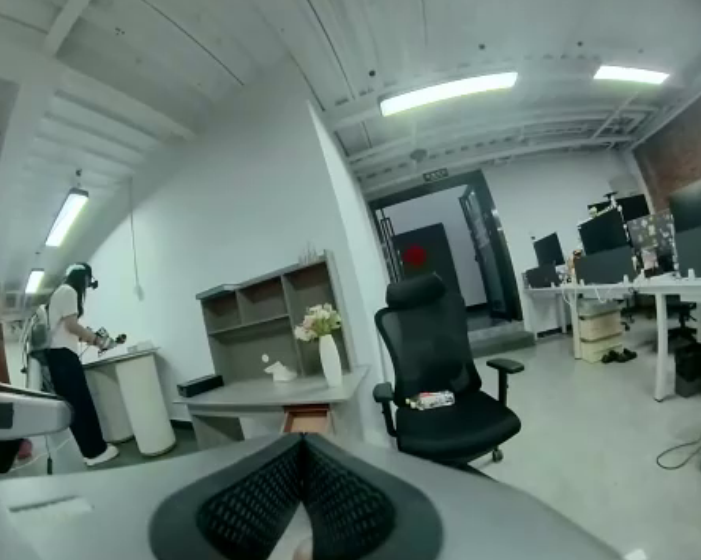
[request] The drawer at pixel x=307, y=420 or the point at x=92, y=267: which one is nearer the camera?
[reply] Going with the drawer at pixel x=307, y=420.
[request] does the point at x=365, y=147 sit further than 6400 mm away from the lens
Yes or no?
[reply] no
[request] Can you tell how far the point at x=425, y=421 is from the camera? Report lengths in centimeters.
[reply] Estimated at 94.5 cm.
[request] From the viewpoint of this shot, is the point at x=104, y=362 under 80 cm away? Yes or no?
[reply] no
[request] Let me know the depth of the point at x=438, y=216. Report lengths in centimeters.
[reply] About 415.1 cm from the camera.
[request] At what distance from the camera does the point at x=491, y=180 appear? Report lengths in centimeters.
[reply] The point at x=491, y=180 sits about 342.0 cm away.
